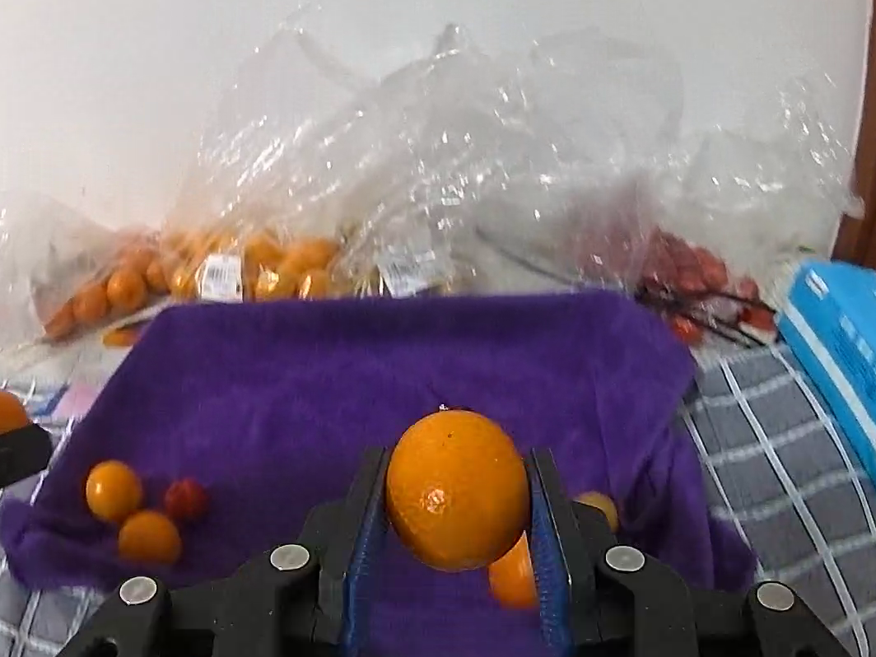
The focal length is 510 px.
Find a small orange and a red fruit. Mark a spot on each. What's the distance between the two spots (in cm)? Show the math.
Small orange: pixel (454, 484), depth ≈ 9.7 cm
Red fruit: pixel (184, 499), depth ≈ 21.9 cm
Gap across the image ≈ 14.6 cm
Depth gap = 21.9 - 9.7 = 12.2 cm
Total distance = sqrt(gap across the image^2 + depth gap^2) = sqrt(14.6^2 + 12.2^2) = 19.0 cm
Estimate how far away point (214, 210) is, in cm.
38.2
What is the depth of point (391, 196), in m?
0.353
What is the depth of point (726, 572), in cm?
18.0
